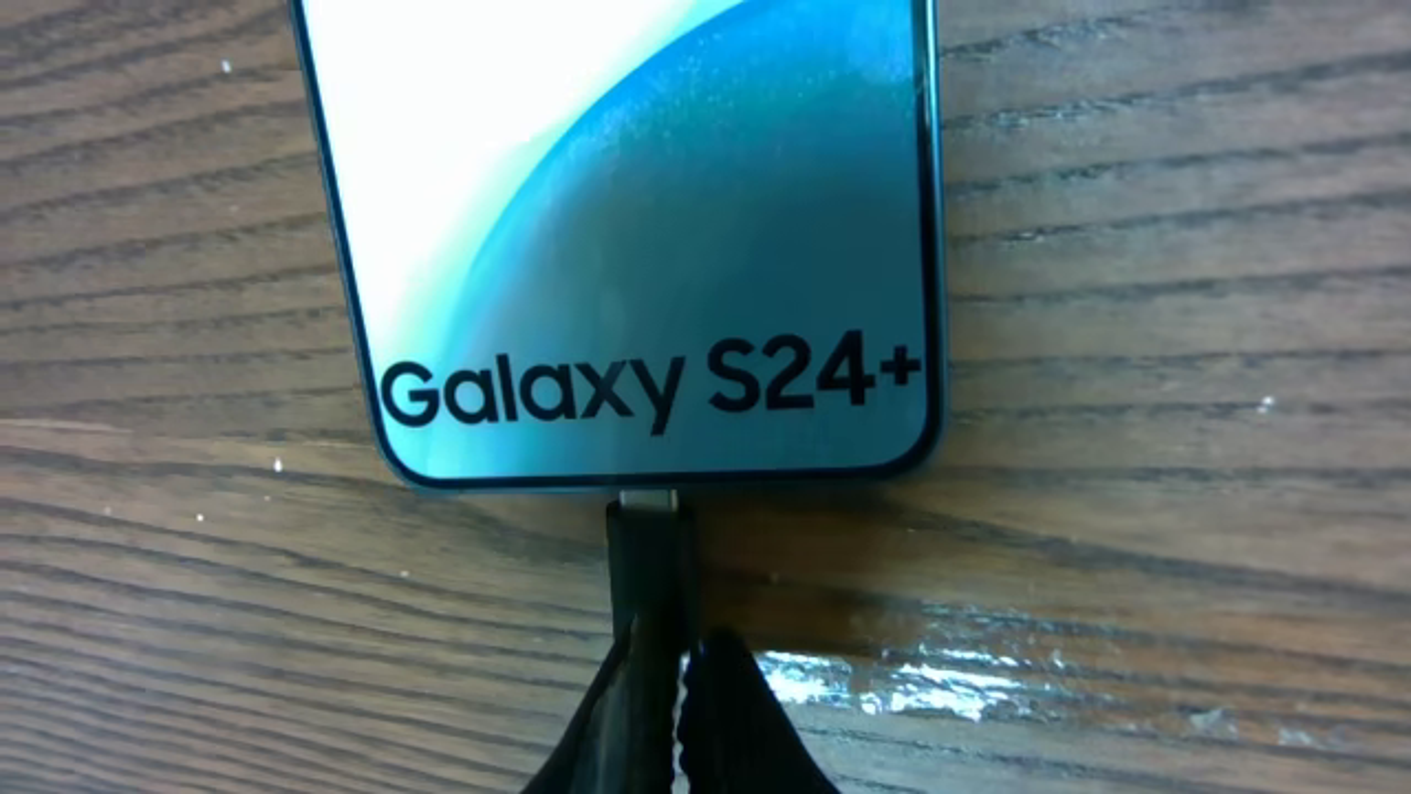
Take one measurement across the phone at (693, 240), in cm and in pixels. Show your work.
Real size ≈ 7.5 cm
Edges: (341, 245), (943, 237)
Size in pixels = sqrt((943 - 341)^2 + (245 - 237)^2) = 602 px
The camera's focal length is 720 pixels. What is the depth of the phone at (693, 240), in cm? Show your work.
Depth = focal length * real size / size in pixels = 720 * 7.5 / 602 = 9.0 cm
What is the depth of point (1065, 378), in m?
0.087
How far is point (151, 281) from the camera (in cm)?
11.0
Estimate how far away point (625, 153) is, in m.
0.082
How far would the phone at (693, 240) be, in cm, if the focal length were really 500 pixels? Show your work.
Depth = focal length * real size / size in pixels = 500 * 7.5 / 602 = 6.2 cm
